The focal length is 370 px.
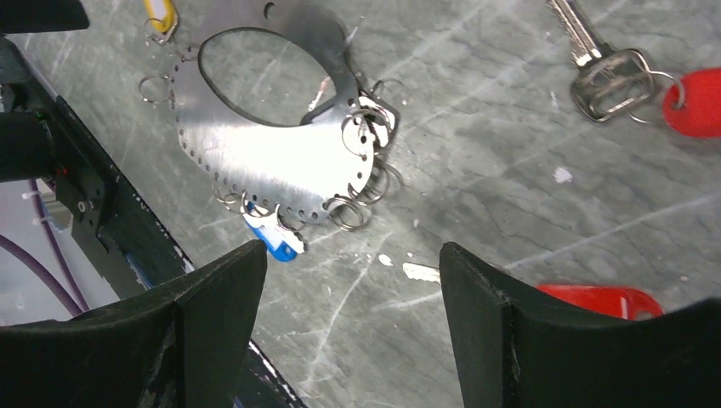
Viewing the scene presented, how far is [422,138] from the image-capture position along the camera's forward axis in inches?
6.84

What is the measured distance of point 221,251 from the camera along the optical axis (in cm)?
27.0

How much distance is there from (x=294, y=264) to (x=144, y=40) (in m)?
0.200

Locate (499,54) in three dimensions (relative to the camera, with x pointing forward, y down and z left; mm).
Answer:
(150, -60, -54)

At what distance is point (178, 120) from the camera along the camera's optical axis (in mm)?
260

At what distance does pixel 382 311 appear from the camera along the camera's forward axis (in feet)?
0.675

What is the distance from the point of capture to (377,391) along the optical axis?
0.719 feet

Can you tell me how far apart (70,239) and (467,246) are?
43.4 cm

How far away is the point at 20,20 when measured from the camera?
0.171 metres

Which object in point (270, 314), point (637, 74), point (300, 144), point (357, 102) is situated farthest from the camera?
point (270, 314)

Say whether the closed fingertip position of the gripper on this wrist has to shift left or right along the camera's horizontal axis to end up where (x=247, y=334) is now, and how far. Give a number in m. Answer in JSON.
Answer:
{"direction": "left", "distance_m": 0.035}

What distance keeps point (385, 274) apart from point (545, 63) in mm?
124

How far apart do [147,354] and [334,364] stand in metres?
0.182

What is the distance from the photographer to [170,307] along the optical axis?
3.16 inches

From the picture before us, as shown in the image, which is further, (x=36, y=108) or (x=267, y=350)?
(x=36, y=108)

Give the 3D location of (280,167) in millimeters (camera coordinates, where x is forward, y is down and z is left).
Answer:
(215, -20, 51)

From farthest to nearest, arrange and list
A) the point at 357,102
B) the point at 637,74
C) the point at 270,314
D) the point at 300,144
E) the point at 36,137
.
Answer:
the point at 36,137, the point at 270,314, the point at 300,144, the point at 357,102, the point at 637,74

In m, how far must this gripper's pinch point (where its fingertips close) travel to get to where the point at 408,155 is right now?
0.057

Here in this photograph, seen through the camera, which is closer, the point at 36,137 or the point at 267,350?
the point at 267,350

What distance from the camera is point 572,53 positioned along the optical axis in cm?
13.7

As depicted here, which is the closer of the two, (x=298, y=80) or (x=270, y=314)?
(x=298, y=80)

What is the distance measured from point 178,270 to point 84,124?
0.171 metres

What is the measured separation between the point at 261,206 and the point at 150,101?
13.4 cm

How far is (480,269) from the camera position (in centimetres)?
10.7

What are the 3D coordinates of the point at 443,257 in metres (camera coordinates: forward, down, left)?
(0.139, 0.021, -0.029)

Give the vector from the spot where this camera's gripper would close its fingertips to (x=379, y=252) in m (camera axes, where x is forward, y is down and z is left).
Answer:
(0.050, 0.009, -0.012)

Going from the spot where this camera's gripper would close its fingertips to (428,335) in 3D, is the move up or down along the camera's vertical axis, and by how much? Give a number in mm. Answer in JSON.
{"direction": "down", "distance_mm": 51}
